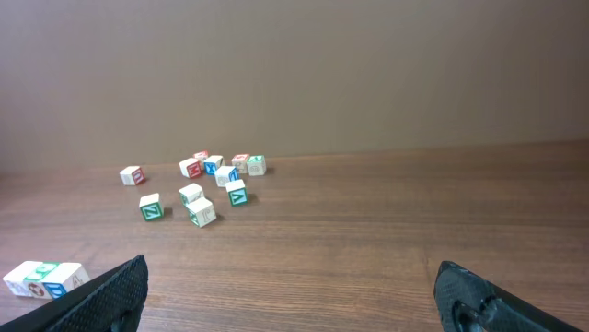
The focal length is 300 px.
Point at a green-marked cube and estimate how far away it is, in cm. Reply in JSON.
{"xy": [150, 207], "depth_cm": 48.9}
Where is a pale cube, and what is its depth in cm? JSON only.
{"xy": [201, 210], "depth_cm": 45.5}
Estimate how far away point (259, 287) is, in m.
0.339
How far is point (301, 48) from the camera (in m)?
0.564
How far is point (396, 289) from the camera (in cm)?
31.3
